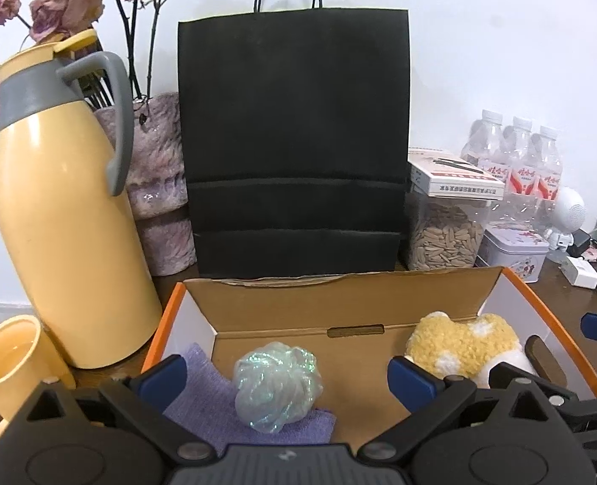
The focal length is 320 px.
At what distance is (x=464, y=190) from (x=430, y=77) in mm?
210

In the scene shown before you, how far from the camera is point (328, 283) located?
0.28 meters

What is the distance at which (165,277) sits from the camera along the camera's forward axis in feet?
1.34

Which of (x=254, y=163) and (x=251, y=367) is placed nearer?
(x=251, y=367)

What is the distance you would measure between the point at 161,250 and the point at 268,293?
0.20 m

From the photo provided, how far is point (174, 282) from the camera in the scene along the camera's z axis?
0.40 m

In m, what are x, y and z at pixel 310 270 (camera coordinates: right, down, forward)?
(0.015, 0.035, 0.397)

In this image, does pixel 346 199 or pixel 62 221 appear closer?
pixel 62 221

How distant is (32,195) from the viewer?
0.599ft

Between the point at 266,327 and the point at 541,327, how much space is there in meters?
0.27

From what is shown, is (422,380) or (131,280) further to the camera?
(131,280)

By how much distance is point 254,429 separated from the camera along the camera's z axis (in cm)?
19.4

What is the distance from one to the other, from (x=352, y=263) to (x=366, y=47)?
256mm

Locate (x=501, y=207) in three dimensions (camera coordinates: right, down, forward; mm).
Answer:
(315, -64, 415)

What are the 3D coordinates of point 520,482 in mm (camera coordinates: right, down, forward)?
(45, 44, 36)

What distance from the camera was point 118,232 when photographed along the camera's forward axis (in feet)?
0.83

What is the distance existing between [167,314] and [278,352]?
9.2 centimetres

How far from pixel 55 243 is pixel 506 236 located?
1.694 ft

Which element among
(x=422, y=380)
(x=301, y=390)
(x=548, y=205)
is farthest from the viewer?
(x=548, y=205)

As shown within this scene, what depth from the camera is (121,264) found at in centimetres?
25.9

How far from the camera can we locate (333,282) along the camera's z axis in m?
0.28

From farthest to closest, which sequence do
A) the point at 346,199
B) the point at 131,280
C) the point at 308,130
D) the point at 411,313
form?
the point at 346,199 → the point at 308,130 → the point at 411,313 → the point at 131,280

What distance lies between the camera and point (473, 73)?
1.231 feet
